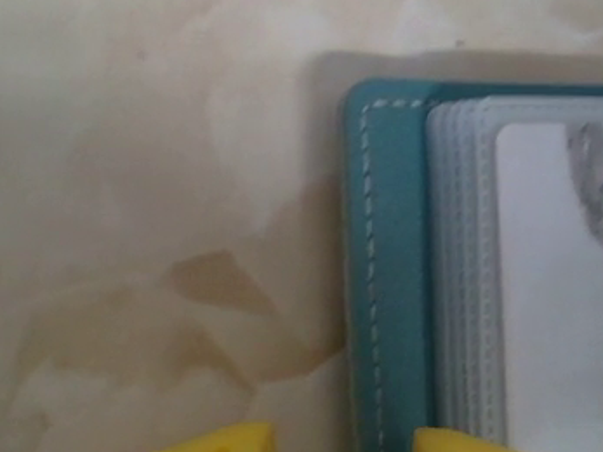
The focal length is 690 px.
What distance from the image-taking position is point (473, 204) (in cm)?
9.3

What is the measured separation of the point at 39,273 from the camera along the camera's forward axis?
0.088 metres

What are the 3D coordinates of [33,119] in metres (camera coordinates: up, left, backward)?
(0.014, 0.034, -0.088)

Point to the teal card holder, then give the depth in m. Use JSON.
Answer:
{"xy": [388, 310], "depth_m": 0.097}

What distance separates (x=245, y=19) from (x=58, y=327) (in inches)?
1.90

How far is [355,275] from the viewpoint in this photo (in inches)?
3.81

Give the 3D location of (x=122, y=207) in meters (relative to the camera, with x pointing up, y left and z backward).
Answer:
(0.002, 0.023, -0.091)

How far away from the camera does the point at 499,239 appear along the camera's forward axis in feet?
0.302

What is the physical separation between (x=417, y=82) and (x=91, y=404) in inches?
2.52

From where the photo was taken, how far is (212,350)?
96mm

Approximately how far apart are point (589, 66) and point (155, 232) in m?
0.077

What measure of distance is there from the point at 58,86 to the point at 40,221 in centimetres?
1.7

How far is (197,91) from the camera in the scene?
0.094 m

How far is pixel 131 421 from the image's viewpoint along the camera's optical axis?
3.64 inches

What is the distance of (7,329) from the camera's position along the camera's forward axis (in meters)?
0.088
